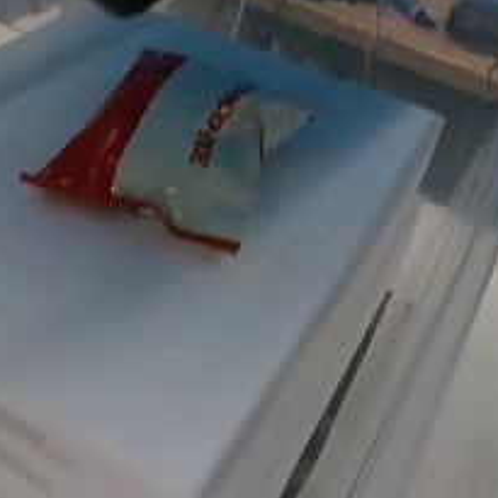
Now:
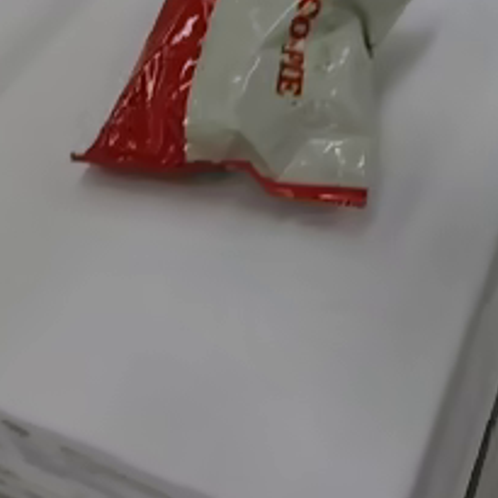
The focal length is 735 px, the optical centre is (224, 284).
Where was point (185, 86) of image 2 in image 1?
[122, 144]
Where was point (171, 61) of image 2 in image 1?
[114, 125]
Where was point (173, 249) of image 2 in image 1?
[89, 256]
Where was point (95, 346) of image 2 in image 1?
[16, 308]
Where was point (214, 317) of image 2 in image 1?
[113, 305]
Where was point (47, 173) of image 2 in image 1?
out of view
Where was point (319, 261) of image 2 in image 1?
[198, 284]
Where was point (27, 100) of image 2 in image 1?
out of view
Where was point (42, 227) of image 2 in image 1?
out of view
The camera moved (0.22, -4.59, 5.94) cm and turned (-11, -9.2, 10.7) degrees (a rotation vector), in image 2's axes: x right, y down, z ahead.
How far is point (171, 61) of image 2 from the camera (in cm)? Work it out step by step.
Match in image 1: (114, 125)
Lens distortion: small
Corrected for the turn = (114, 125) rotated by (11, 9.2, -10.7) degrees = (187, -13)
Parallax in y = -13 - 61 = -74 px
Pixels from centre = -13 - 284 = -297 px
Depth = (focal length * move down - pixels from centre * move ahead) / parallax = (735 * (-4.59) - (-297) * 5.94) / (-74) = (-3373.65 - (-1764.18)) / (-74) = -1609.47 / (-74) = 21.7 cm
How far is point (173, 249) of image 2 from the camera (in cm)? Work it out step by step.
Match in image 1: (89, 256)
Lens distortion: small
Corrected for the turn = (89, 256) rotated by (11, 9.2, -10.7) degrees = (190, 129)
Parallax in y = 129 - 249 = -120 px
Pixels from centre = 129 - 284 = -155 px
Depth = (focal length * move down - pixels from centre * move ahead) / parallax = (735 * (-4.59) - (-155) * 5.94) / (-120) = (-3373.65 - (-920.7)) / (-120) = -2452.95 / (-120) = 20.4 cm
